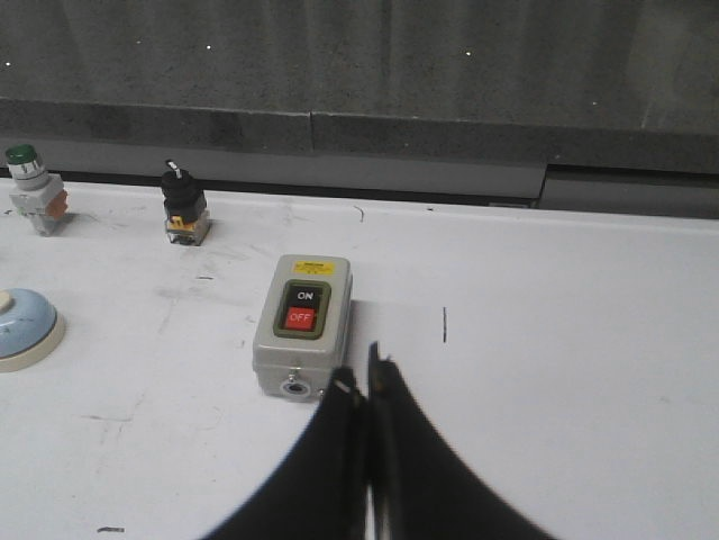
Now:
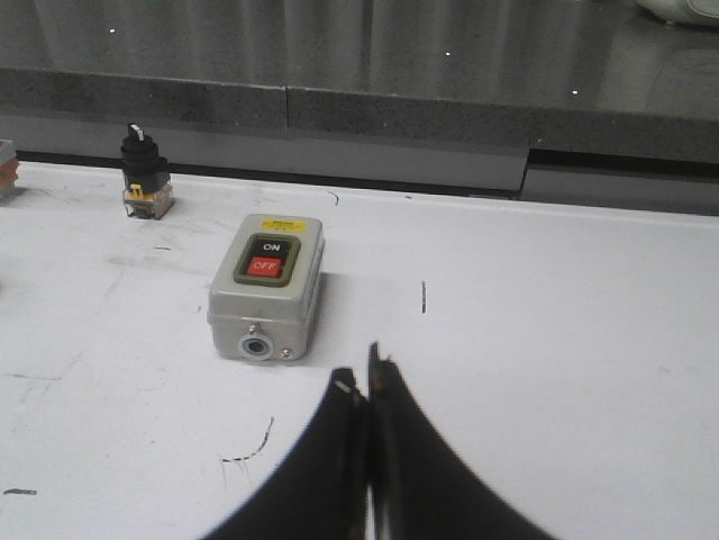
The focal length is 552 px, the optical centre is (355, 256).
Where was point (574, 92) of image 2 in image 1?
[593, 103]
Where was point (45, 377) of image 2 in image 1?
[117, 418]
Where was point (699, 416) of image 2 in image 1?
[693, 447]
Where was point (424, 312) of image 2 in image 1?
[445, 341]
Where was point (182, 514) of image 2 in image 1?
out of view
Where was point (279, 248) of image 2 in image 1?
[311, 296]
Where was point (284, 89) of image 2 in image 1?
[309, 115]
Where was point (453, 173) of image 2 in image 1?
[473, 184]
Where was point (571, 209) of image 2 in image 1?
[588, 218]
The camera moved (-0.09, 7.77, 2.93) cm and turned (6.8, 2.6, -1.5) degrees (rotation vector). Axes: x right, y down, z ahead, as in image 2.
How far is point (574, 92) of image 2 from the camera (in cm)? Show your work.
In image 1: (593, 103)
Lens distortion: small
Without the rotation = (593, 103) rotated by (-6.8, -2.6, 1.5) degrees = (561, 179)
Shift in y = 179 − 92 = 87 px
Pixels from centre = 179 − 256 = -77 px
Depth = (focal length × move down − pixels from centre × move ahead) / shift = (552 × 7.77 − (-77) × 2.93) / 87 = (4289.04 − (-225.61)) / 87 = 4514.65 / 87 = 51.9 cm
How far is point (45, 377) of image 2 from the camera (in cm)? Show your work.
In image 1: (117, 418)
Lens distortion: small
Without the rotation = (117, 418) rotated by (-6.8, -2.6, 1.5) degrees = (70, 489)
Shift in y = 489 − 377 = 112 px
Pixels from centre = 489 − 256 = 233 px
Depth = (focal length × move down − pixels from centre × move ahead) / shift = (552 × 7.77 − 233 × 2.93) / 112 = (4289.04 − 682.69) / 112 = 3606.35 / 112 = 32.2 cm
